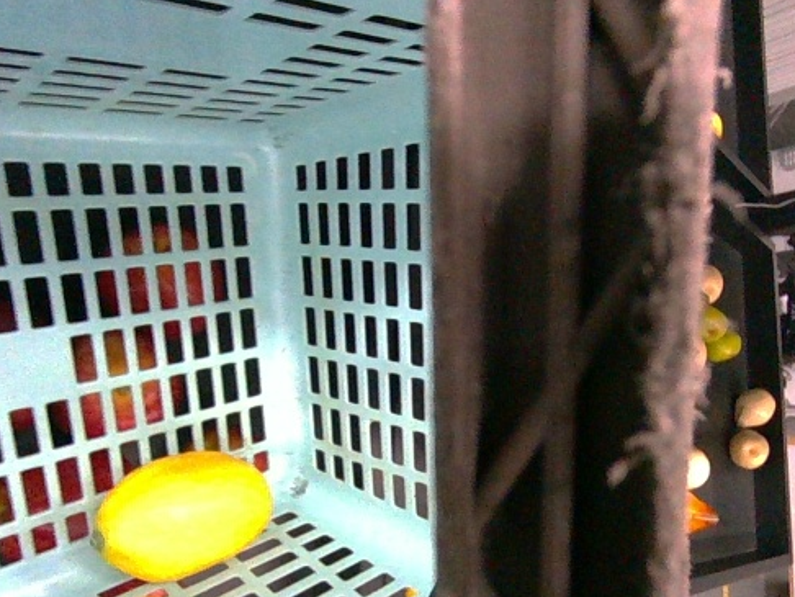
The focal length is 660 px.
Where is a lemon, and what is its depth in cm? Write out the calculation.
Pixel: (187, 516)
Endpoints: (159, 460), (206, 568)
Span in the image = √((206 - 159)² + (568 - 460)²) = 118 px
Real span ≈ 5.5 cm
Distance from the camera = focal length · real span / span in the image = 660 · 5.5 / 118 = 30.8 cm
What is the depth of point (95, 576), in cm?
30.5
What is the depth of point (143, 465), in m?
0.317
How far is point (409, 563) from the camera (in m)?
0.315
